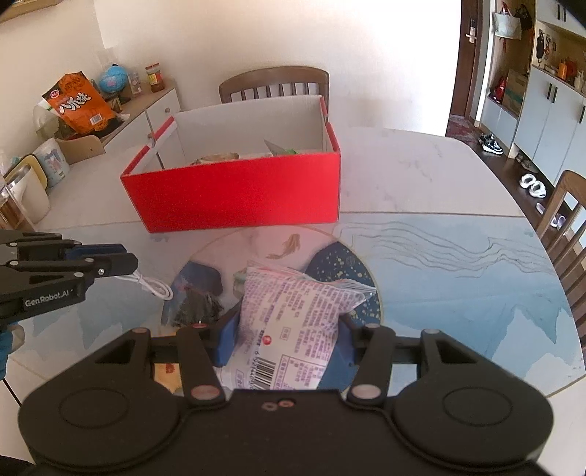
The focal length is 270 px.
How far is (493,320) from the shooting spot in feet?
0.778

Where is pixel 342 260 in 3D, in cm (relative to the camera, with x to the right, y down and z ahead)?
(6.5, 1.2, 31.5)

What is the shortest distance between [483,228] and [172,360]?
0.416 m

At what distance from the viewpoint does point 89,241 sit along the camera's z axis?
15.13 inches

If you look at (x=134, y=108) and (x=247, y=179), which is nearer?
(x=247, y=179)

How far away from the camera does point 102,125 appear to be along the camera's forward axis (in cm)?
62.8

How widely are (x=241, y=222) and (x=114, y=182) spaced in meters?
0.372

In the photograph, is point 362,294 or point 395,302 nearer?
point 362,294

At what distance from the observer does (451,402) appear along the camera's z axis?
0.154ft

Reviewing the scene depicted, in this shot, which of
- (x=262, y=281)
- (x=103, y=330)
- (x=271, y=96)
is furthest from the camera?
(x=271, y=96)

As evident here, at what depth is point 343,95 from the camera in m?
1.040

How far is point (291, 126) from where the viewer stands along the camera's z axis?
1.472 ft

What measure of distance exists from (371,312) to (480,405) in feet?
0.755

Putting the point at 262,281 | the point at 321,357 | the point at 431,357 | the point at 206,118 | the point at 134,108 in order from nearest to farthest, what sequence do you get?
the point at 431,357 < the point at 321,357 < the point at 262,281 < the point at 206,118 < the point at 134,108

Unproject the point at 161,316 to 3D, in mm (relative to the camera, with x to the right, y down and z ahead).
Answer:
(-143, 76, 284)

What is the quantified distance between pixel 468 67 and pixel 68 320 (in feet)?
11.045

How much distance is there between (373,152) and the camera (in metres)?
0.470

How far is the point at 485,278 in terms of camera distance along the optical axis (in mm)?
274

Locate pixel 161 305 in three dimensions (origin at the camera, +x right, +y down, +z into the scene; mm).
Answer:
(-147, 65, 293)

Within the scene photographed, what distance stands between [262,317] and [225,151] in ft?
1.438

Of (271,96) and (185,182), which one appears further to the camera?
(271,96)

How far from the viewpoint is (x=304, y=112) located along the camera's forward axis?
0.427m

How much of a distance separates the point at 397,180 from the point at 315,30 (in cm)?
86.8
